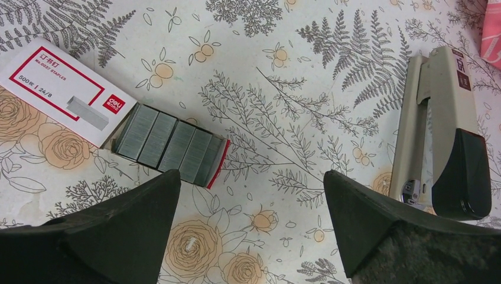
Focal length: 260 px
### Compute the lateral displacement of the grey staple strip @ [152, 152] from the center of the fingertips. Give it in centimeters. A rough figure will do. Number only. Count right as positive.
-7

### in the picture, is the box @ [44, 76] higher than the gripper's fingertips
yes

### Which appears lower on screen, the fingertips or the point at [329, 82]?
the fingertips

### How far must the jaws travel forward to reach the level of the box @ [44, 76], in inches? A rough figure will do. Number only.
2

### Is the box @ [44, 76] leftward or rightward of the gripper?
left

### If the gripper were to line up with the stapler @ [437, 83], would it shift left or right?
right

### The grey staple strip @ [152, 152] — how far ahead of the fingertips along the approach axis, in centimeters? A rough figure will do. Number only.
2

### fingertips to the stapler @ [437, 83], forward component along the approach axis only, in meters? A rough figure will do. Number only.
0.10

